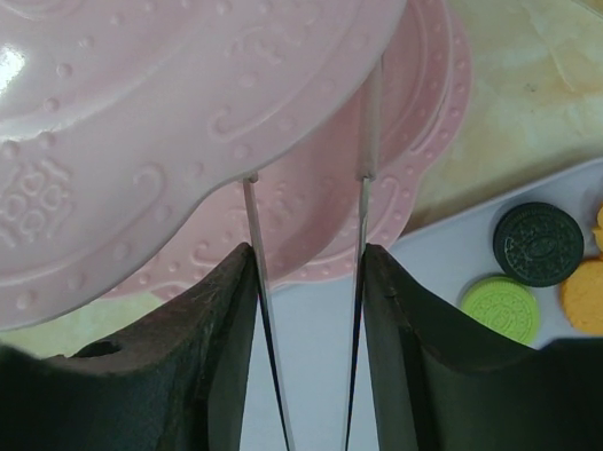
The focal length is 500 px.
the orange round lateral displacement from the jaws (m) = 0.15 right
forward fingertip travel left to the orange round (m) = 0.05
